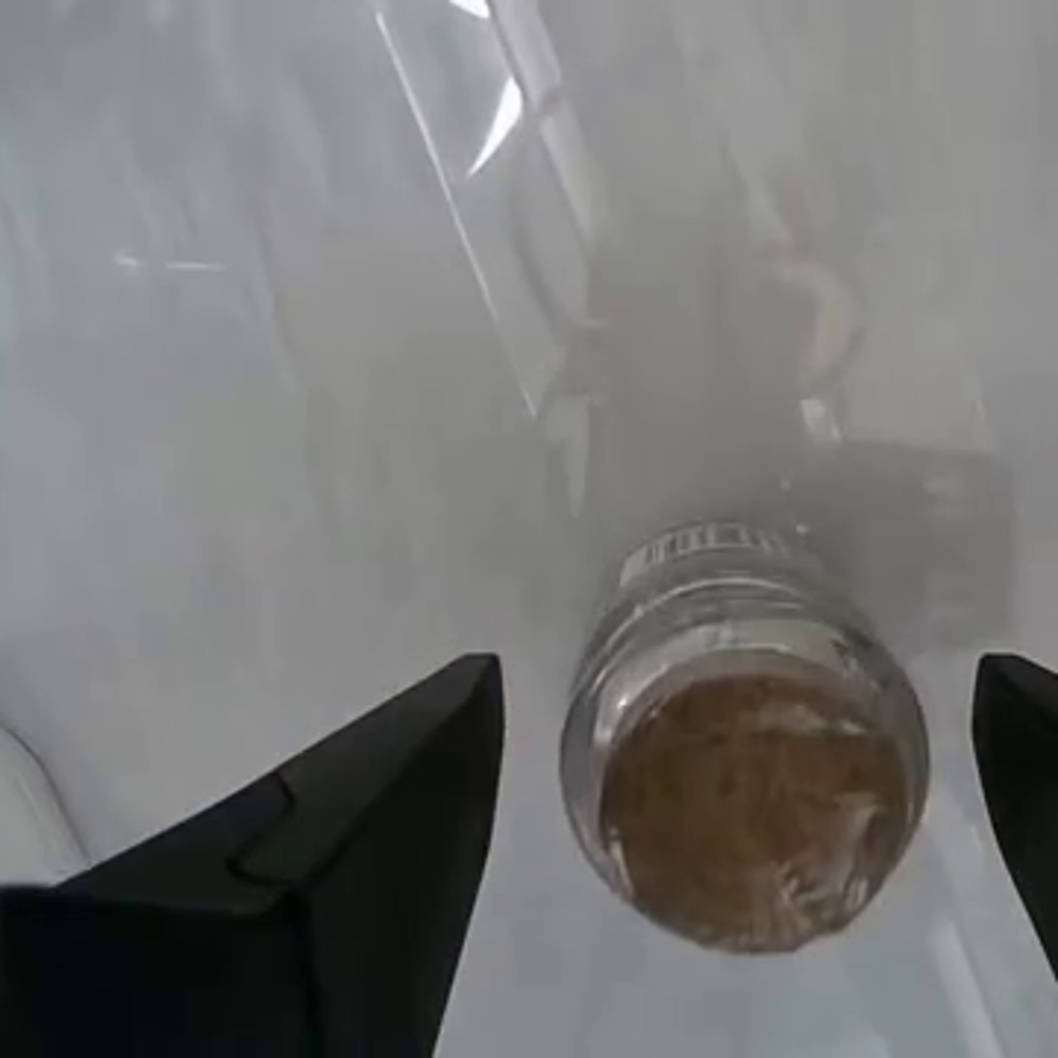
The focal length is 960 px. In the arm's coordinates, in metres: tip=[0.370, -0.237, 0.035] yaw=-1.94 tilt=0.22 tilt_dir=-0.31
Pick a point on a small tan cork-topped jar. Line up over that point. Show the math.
Small tan cork-topped jar: pixel (745, 730)
Going straight down, the gripper lands at: (749, 703)
Offset right in the image ≈ -0.002 m
Offset up in the image ≈ 0.002 m
Image right, in the arm's axes = (cos(yaw), sin(yaw)) = (cos(-1.94), sin(-1.94)) = (-0.361, -0.933)
Image up, in the arm's axes = (-sin(yaw), cos(yaw)) = (0.933, -0.361)
Move = offset right · image right + offset up · image up = -0.002 · (-0.361, -0.933) + 0.002 · (0.933, -0.361) = (0.003, 0.001) m
New position = tip + move = (0.370, -0.237) + (0.003, 0.001) = (0.373, -0.236) m
Distance to move = √(0.003² + 0.001²) = 0.003 m
Lined up before moving (within 0.02 m)? 0.003 < 0.02, so yes
